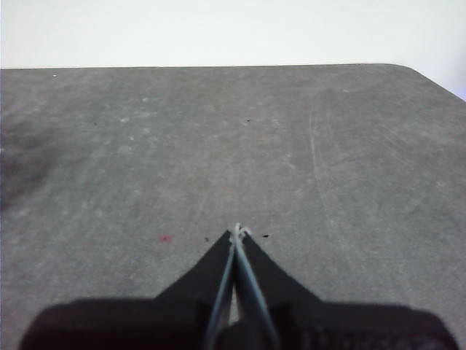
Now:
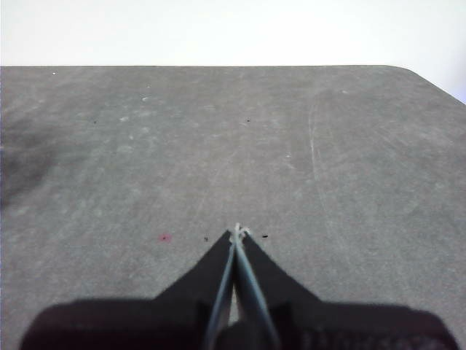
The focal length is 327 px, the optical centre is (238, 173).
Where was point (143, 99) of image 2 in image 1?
[144, 100]
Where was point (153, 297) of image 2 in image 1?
[153, 297]
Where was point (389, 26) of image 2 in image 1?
[389, 24]
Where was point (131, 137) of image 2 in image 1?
[132, 138]
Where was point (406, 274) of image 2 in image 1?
[408, 273]
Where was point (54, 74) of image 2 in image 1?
[54, 76]
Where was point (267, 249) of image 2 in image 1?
[268, 248]
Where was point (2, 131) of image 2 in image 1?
[3, 133]
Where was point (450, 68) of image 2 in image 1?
[451, 66]
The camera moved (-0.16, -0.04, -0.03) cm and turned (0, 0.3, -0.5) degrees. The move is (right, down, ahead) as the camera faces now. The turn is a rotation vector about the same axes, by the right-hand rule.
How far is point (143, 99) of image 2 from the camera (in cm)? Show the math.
Match in image 1: (144, 100)
Lens distortion: small
Without the rotation = (144, 100) rotated by (0, -0.3, 0.5) degrees = (143, 99)
Shift in x = 143 - 143 = 0 px, too small to triangulate
Depth by eye ≈ 56.7 cm
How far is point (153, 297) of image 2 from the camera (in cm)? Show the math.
Match in image 1: (153, 297)
Lens distortion: small
Without the rotation = (153, 297) rotated by (0, -0.3, 0.5) degrees = (150, 296)
Shift in x = 150 - 153 = -3 px, too small to triangulate
Depth by eye ≈ 24.5 cm
